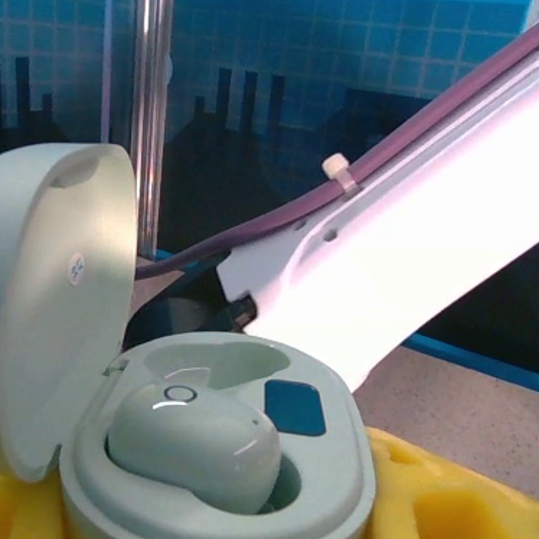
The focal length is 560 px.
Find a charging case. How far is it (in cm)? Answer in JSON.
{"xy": [26, 375], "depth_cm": 6.7}
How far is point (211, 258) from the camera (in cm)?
23.6
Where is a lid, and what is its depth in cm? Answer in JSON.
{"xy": [35, 260], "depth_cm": 7.3}
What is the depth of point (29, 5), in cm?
68.0
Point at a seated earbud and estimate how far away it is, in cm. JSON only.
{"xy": [189, 437], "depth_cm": 6.3}
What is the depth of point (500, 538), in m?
0.061
